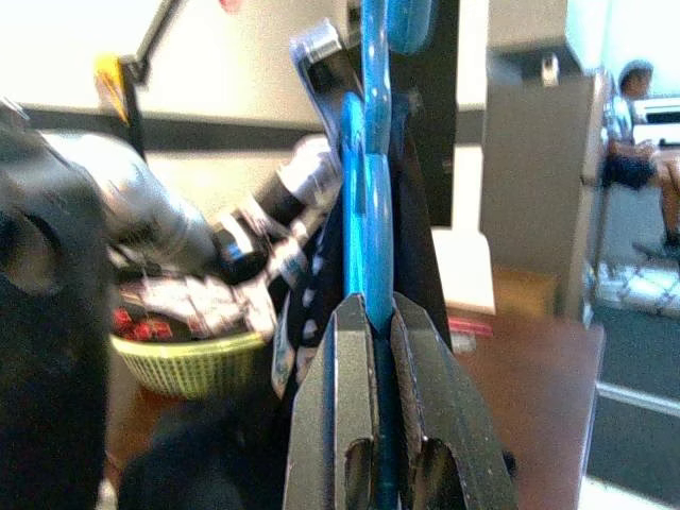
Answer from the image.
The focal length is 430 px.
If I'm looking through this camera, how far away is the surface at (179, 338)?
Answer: 584mm
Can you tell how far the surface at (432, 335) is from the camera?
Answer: 84mm
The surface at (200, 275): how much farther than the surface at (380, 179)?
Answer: 343mm
